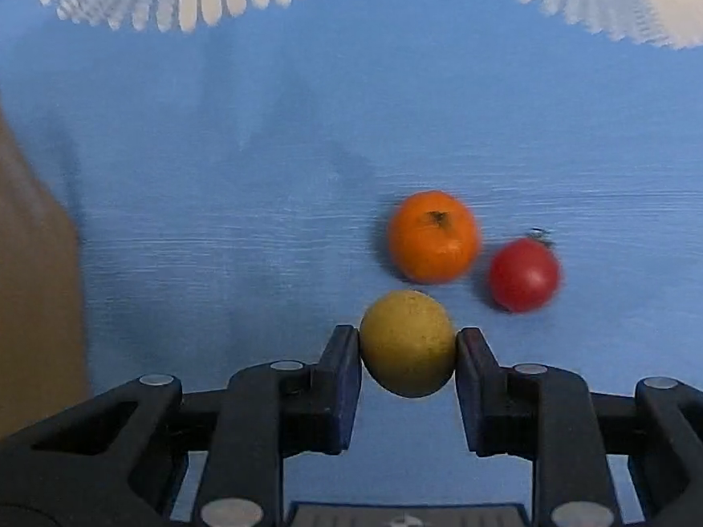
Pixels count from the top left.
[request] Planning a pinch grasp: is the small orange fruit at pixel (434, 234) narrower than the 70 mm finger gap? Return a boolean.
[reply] true
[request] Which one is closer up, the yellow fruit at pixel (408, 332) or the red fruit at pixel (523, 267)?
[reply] the yellow fruit
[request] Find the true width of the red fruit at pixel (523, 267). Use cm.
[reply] 3.0 cm
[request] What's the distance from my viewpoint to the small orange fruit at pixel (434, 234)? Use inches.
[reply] 9.3 in
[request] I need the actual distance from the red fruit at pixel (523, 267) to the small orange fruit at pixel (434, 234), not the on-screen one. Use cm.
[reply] 3.9 cm
